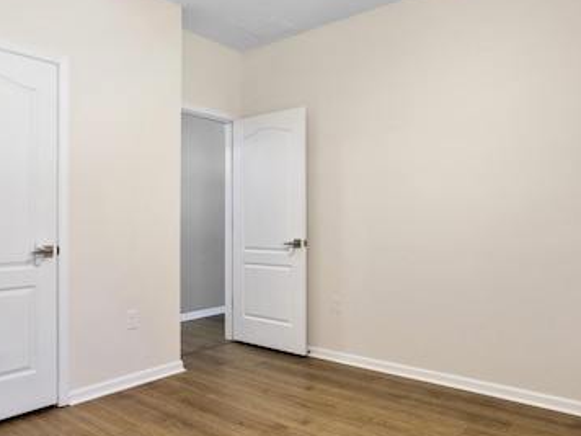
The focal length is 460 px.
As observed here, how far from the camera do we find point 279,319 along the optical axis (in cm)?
419

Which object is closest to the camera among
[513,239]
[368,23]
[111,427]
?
[111,427]

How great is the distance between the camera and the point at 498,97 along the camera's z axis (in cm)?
321

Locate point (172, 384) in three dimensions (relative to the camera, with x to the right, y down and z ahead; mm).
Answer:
(-863, 1208, 3309)

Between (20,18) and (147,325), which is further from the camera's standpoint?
(147,325)

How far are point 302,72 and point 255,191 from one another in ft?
3.82

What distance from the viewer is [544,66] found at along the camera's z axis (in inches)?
119

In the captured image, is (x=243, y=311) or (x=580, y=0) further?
(x=243, y=311)

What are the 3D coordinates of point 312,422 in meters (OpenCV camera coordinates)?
(0.12, 1.21, 2.73)

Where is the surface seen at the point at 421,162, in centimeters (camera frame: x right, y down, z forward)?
(98, -42, 354)

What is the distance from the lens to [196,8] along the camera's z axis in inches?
144

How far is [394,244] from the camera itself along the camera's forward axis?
12.0 feet

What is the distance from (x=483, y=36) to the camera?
3.27 metres

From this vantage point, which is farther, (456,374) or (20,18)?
(456,374)

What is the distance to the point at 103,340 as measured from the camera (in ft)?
10.2

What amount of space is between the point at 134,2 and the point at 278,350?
10.1 feet

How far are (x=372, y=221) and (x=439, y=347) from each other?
1.07 meters

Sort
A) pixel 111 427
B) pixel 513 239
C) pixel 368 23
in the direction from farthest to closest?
1. pixel 368 23
2. pixel 513 239
3. pixel 111 427

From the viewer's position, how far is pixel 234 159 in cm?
453

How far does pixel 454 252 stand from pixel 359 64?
170cm

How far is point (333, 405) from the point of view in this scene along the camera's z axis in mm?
2988

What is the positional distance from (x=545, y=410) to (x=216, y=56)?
384 cm

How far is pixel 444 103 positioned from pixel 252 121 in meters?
1.75
